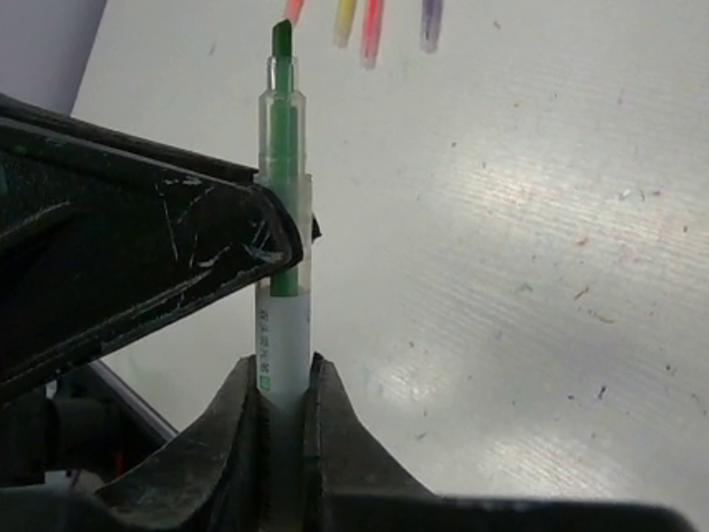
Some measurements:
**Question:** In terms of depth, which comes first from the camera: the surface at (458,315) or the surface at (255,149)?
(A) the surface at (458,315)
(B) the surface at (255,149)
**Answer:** A

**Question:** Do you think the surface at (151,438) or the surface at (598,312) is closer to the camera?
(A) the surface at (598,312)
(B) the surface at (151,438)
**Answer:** A

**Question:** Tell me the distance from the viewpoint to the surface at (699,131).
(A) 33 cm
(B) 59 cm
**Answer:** A

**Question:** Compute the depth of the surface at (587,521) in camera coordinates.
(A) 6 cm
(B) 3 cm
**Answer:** B

